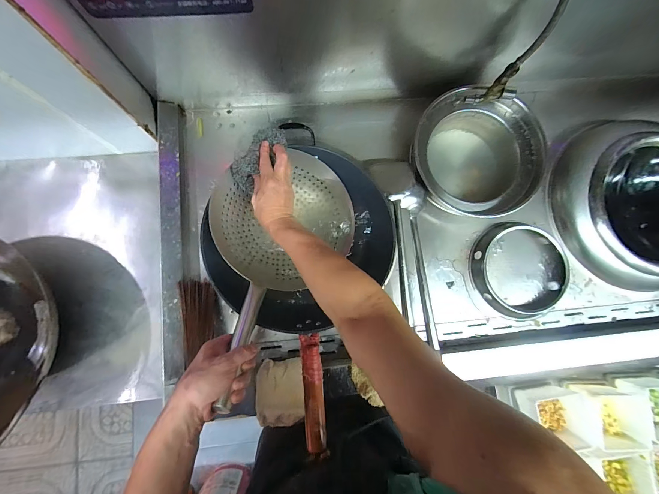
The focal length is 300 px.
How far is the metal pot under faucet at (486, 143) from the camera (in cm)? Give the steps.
Edge pixels: (410, 149), (546, 149)
Actual span ≈ 33.3 cm
Apparent span = 546 - 410 = 136 px
Distance = focal length × actual span / apparent span = 300 × 33.3 / 136 = 73.5 cm
